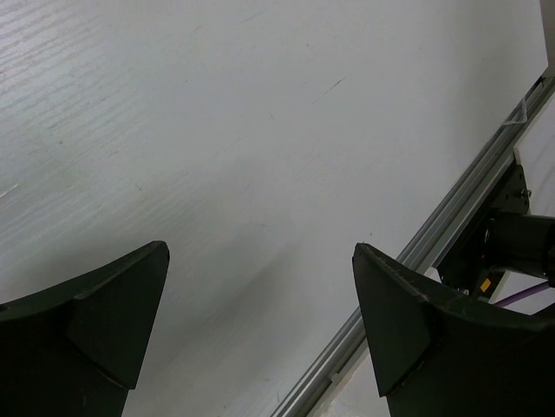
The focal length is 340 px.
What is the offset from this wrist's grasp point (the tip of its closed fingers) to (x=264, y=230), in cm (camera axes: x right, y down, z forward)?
(0.2, -0.5, 6.5)

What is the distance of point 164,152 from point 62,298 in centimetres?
10.4

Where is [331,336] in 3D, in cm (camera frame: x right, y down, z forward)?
(4.7, 9.5, 26.0)

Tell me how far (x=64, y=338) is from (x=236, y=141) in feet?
0.461

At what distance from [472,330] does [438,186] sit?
0.291 metres

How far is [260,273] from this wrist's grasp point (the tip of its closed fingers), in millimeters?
70

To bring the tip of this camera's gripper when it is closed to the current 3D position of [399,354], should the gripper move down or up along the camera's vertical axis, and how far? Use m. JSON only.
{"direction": "down", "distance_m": 0.024}

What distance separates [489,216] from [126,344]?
1.241 ft

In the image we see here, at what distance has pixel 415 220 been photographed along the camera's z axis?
0.306m

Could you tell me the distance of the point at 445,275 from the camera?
1.083 ft

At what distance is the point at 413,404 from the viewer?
88mm

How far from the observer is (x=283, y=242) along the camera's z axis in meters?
0.224

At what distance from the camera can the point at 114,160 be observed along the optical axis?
162 millimetres

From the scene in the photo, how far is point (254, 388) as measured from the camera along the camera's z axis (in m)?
0.223

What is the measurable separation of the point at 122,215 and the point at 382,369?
13.2 centimetres

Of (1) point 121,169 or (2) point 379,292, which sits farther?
(1) point 121,169

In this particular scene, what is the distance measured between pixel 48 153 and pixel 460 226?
0.353 meters

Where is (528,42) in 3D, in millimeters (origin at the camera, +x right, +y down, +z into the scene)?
(303, -199, 396)

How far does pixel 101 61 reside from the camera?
15.4 cm

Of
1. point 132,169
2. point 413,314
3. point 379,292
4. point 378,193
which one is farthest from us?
point 378,193

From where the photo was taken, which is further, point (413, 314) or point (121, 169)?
point (121, 169)

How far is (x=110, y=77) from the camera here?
0.515ft

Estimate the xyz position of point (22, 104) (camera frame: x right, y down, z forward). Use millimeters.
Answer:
(-103, -44, 140)

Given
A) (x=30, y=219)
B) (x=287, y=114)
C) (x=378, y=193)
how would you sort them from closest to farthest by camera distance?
(x=30, y=219), (x=287, y=114), (x=378, y=193)

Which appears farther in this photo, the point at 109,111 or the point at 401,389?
the point at 109,111

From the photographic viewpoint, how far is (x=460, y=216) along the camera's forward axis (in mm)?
347

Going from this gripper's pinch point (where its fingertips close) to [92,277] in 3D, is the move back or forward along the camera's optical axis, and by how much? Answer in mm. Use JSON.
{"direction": "back", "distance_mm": 49}
